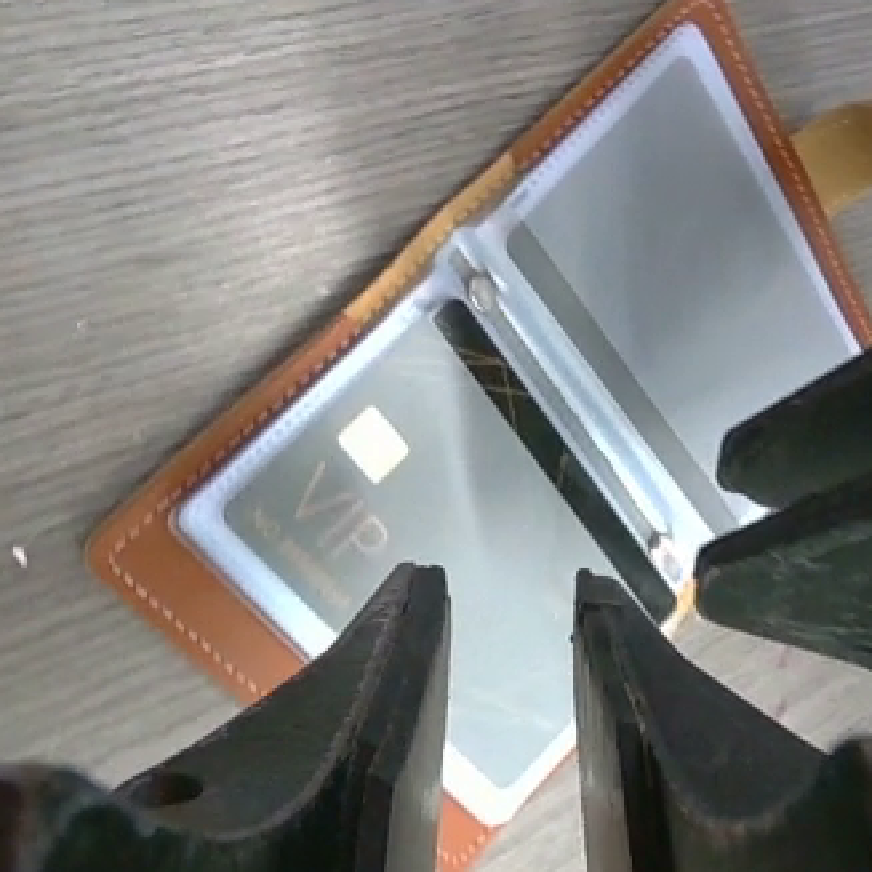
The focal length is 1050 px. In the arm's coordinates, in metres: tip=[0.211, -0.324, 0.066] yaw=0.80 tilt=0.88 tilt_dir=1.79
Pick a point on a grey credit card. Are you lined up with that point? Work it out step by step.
Grey credit card: pixel (430, 462)
Spot straight below the gripper: (363, 530)
Gap right in the image ~ 0.013 m
Gap up in the image ~ 0.011 m
Image right, in the arm's axes = (cos(yaw), sin(yaw)) = (cos(0.80), sin(0.80)) = (0.697, 0.717)
Image up, in the arm's axes = (-sin(yaw), cos(yaw)) = (-0.717, 0.697)
Move = gap right * image right + gap up * image up = 0.013 * (0.697, 0.717) + 0.011 * (-0.717, 0.697) = (0.001, 0.017) m
Goal = tip + move = (0.211, -0.324) + (0.001, 0.017) = (0.212, -0.307) m
Distance to move = sqrt(0.001**2 + 0.017**2) = 0.017 m
Lined up (within 0.02 m)? 0.017 < 0.02, so yes
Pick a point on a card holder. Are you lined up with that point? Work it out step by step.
Card holder: pixel (508, 420)
Spot straight below the gripper: (363, 530)
Gap right in the image ~ 0.029 m
Gap up in the image ~ 0.018 m
Image right, in the arm's axes = (cos(yaw), sin(yaw)) = (cos(0.80), sin(0.80)) = (0.697, 0.717)
Image up, in the arm's axes = (-sin(yaw), cos(yaw)) = (-0.717, 0.697)
Move = gap right * image right + gap up * image up = 0.029 * (0.697, 0.717) + 0.018 * (-0.717, 0.697) = (0.007, 0.033) m
Goal = tip + move = (0.211, -0.324) + (0.007, 0.033) = (0.218, -0.291) m
Distance to move = sqrt(0.007**2 + 0.033**2) = 0.034 m
Lined up (within 0.02 m)? 0.034 >= 0.02, so no
